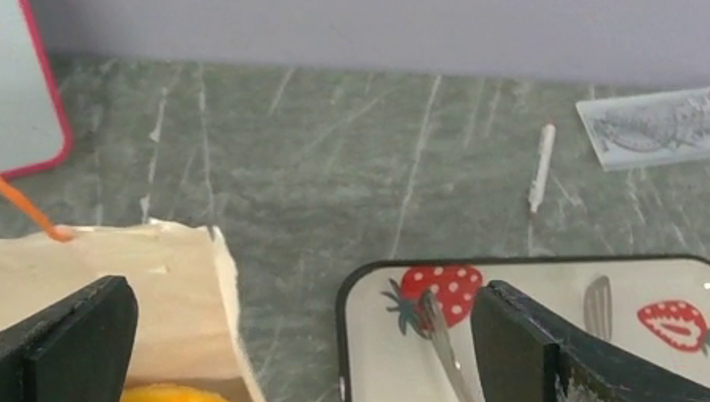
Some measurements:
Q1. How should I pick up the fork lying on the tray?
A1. By its handle, not the tines.

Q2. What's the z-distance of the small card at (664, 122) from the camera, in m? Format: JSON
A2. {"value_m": 0.704}

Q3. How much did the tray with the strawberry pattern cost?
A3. The photo doesn't show a price, so I can't tell what the tray cost.

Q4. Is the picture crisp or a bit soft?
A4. A bit soft and blurry.

